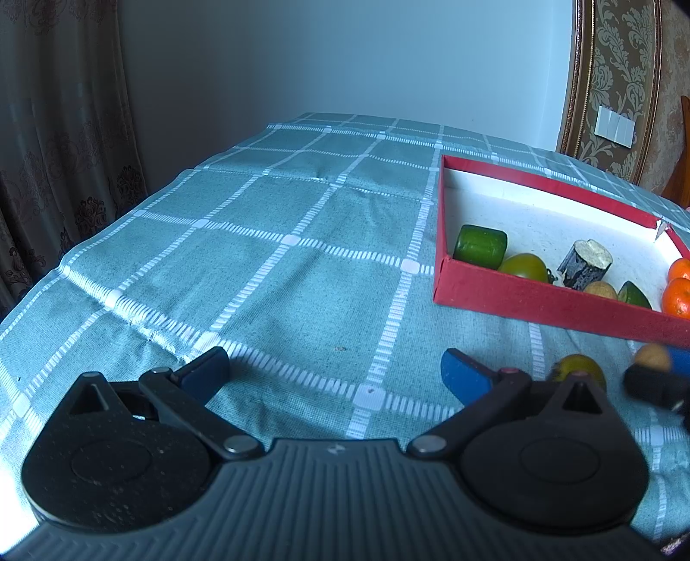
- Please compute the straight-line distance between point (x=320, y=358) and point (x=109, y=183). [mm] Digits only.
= 934
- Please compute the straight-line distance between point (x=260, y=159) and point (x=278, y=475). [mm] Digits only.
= 391
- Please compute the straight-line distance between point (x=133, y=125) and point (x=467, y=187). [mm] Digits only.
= 946
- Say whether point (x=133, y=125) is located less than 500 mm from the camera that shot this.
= No.
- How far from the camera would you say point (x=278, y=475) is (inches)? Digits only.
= 2.0
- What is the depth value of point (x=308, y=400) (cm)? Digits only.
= 13.8
